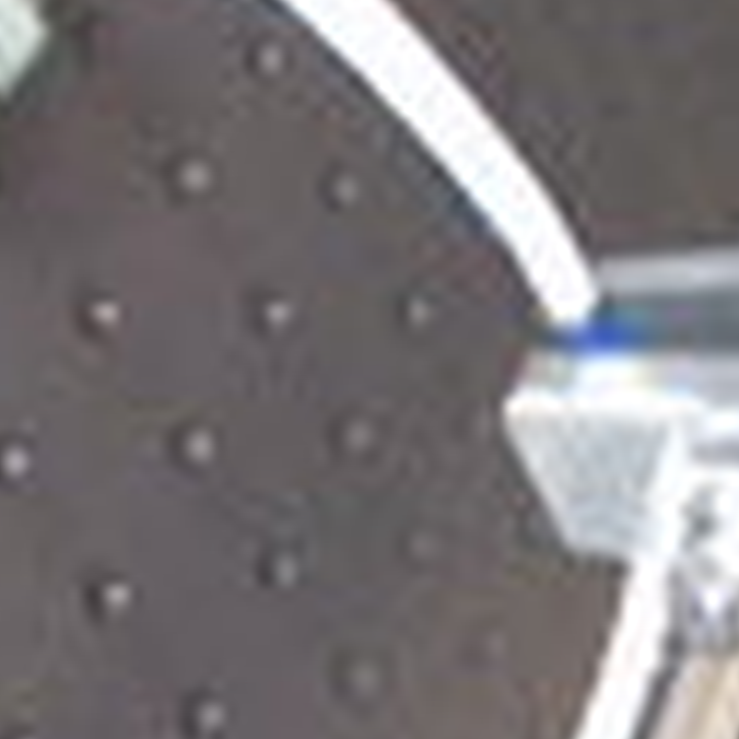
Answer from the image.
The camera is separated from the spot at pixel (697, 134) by 31.6 cm.
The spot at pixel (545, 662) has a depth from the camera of 27.1 cm.
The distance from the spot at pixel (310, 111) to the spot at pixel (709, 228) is 13.2 cm.
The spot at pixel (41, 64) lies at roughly 19.6 cm from the camera.
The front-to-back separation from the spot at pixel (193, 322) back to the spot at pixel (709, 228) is 10.4 cm.
